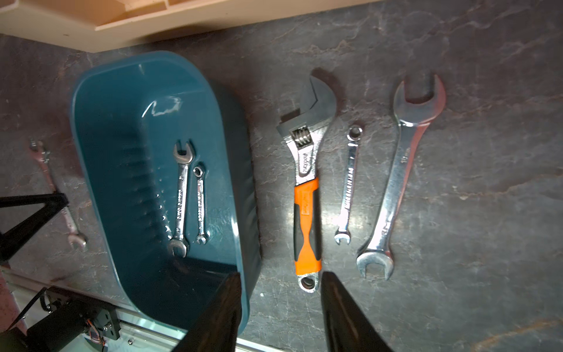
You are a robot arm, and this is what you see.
1. quick q: point (174,105) under 12 cm from the cam? True or false?
false
2. quick q: point (445,301) under 8 cm from the cam? True or false?
false
3. quick q: point (76,50) under 20 cm from the cam? True or false?
false
4. quick q: point (383,13) under 10 cm from the cam? True or false?
false
